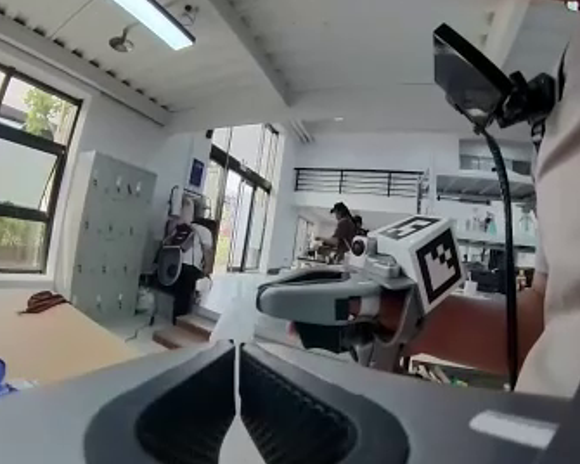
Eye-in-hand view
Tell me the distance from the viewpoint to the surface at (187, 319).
Around 2.85 meters.
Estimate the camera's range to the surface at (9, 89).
Around 1.60 meters.
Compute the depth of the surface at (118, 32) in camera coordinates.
Around 1.75 meters.
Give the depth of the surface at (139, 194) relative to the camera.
Around 2.84 meters.
